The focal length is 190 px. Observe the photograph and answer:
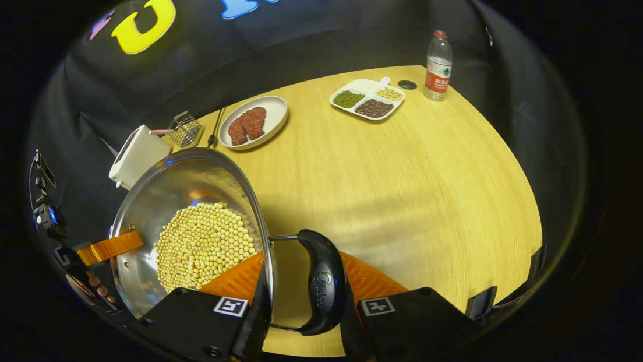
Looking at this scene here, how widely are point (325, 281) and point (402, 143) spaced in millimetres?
315

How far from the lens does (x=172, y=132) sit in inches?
16.59

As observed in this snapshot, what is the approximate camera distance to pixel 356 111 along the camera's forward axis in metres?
0.38

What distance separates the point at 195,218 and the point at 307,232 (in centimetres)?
17.9

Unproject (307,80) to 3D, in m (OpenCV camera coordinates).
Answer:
(-0.038, -0.381, 0.541)

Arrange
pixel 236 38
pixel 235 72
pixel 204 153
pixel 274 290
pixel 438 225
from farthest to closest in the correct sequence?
pixel 235 72 → pixel 236 38 → pixel 438 225 → pixel 204 153 → pixel 274 290

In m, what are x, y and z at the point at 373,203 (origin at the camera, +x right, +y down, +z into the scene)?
(0.080, 0.040, 0.278)

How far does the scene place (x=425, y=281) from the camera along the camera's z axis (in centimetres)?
18.9

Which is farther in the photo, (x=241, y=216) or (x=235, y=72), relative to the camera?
(x=235, y=72)

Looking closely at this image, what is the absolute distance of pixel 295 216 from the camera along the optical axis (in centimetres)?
30.0

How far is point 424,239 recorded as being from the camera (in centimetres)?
22.4

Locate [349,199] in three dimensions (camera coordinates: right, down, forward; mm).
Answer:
(44, 32, 293)

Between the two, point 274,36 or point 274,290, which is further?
point 274,36

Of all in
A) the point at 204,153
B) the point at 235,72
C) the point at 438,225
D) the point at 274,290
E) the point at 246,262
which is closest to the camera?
the point at 274,290

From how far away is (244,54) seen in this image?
0.41 meters

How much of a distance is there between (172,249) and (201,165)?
0.14m

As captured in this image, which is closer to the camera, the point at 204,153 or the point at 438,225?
the point at 204,153

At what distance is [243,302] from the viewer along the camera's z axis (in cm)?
6.3

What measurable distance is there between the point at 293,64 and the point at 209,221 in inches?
22.05

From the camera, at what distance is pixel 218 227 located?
0.19 m

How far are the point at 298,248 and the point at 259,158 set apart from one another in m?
0.24

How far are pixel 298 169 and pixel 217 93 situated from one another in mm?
492

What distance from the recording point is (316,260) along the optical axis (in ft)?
0.31
